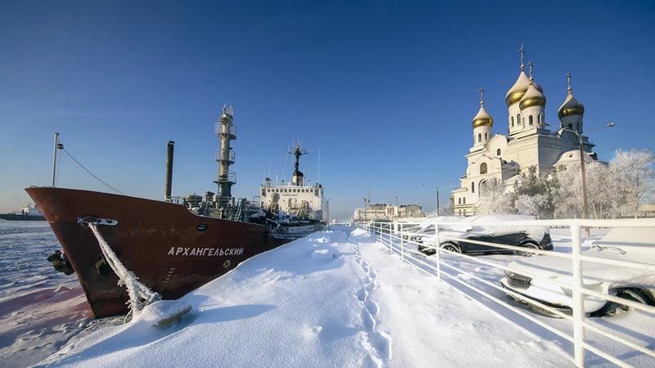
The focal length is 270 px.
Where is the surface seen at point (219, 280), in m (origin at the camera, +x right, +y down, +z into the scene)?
(-2.16, 1.93, 5.46)

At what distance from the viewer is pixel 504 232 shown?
8.99 metres

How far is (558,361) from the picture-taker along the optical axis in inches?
87.3

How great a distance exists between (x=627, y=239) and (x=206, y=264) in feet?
31.0

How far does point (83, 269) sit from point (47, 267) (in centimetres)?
1203

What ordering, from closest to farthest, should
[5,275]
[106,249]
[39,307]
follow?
1. [106,249]
2. [39,307]
3. [5,275]

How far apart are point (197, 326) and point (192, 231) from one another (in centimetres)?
502

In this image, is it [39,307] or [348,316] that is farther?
[39,307]

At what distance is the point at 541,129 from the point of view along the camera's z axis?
141 ft

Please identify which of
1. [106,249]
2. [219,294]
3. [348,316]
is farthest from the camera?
[106,249]

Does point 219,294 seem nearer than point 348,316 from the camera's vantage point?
No

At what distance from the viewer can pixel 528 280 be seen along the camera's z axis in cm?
358

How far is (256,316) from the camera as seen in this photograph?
3535 millimetres

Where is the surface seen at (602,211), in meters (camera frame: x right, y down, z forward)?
(27.02, 2.70, 27.03)

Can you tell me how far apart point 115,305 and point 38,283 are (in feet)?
23.9

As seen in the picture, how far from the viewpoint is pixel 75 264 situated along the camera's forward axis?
20.2ft

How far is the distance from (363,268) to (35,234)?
164ft

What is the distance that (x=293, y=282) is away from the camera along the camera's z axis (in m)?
5.02

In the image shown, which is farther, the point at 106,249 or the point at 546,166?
the point at 546,166

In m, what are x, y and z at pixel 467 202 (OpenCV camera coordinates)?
(24.51, 3.22, 47.97)

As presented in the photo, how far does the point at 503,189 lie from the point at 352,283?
4314 centimetres

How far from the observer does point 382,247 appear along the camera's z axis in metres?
10.6

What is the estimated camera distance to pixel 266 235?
39.6ft
